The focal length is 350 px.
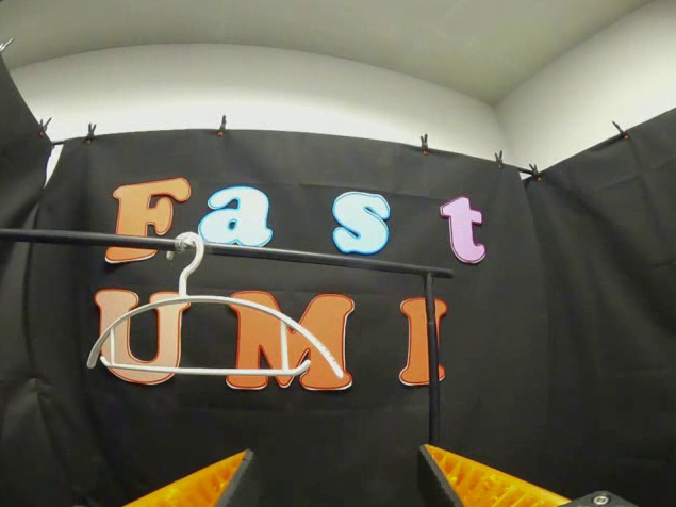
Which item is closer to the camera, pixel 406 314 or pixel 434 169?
pixel 406 314

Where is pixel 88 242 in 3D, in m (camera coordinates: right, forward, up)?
(-0.341, 0.378, 0.029)

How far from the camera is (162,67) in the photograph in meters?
1.692

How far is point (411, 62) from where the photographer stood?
2.229 metres

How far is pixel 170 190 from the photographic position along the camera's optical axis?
106.9 cm

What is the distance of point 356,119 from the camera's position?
2056 mm

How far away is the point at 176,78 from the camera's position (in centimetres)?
172.1

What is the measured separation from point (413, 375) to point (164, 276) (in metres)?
0.885

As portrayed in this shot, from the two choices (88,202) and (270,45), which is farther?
(270,45)

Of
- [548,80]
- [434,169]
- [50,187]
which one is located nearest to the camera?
[50,187]

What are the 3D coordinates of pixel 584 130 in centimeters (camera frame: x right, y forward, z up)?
(161.7, 167.4, 98.5)

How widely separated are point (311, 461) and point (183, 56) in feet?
8.521

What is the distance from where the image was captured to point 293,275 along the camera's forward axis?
1.068m

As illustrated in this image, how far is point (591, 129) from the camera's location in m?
1.620

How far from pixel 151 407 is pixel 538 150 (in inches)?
108.33

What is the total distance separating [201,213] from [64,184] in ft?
2.004

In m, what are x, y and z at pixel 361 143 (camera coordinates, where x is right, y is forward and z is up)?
(0.095, 1.311, 0.507)

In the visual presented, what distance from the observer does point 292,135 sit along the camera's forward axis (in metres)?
1.257

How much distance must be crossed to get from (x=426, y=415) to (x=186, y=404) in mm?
764

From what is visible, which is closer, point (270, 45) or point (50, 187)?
point (50, 187)

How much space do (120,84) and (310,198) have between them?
163.9 cm

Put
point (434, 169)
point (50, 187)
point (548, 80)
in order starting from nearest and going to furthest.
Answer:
1. point (50, 187)
2. point (434, 169)
3. point (548, 80)

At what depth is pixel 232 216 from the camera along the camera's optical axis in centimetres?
109.0
